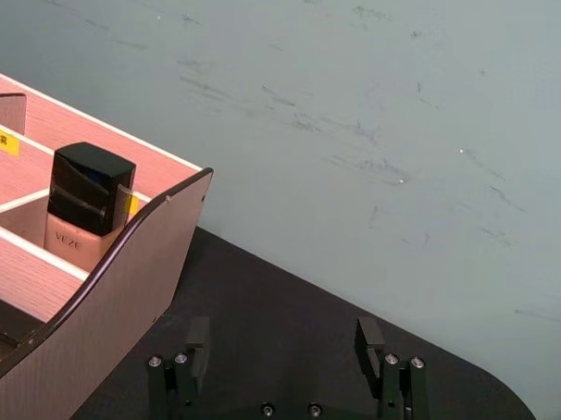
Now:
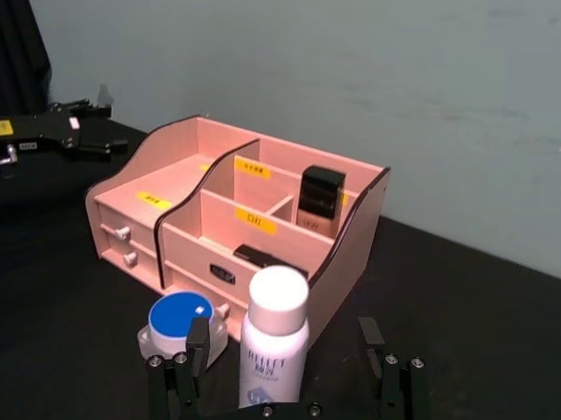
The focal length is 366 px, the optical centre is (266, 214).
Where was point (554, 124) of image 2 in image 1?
[400, 152]
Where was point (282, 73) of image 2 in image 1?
[100, 23]
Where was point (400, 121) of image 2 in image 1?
[242, 118]
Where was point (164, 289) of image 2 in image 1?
out of view
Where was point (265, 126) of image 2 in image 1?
[70, 92]
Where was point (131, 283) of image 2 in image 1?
out of view
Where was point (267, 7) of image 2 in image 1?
out of view
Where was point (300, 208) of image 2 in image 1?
[50, 211]
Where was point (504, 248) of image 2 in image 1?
[337, 283]
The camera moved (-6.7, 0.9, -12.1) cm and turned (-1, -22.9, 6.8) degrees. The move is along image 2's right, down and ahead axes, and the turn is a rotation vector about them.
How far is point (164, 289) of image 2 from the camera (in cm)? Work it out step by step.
Same point in image 1: out of view, so can't triangulate
Estimated depth ≈ 39.9 cm
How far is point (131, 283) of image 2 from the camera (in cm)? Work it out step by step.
Same point in image 1: out of view, so can't triangulate
Estimated depth ≈ 41.2 cm
